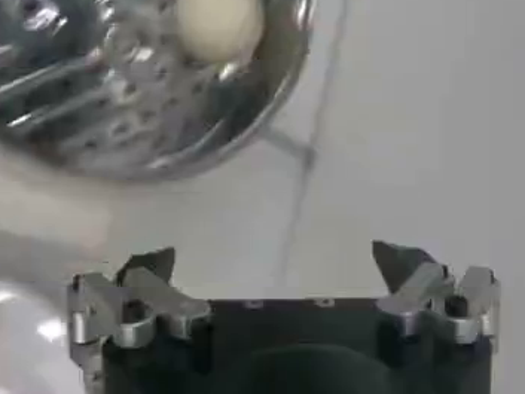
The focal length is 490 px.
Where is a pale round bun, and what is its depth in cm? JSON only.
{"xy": [219, 11], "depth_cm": 36.6}
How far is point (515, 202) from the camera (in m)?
0.392
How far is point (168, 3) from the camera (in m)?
0.384
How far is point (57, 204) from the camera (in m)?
0.275
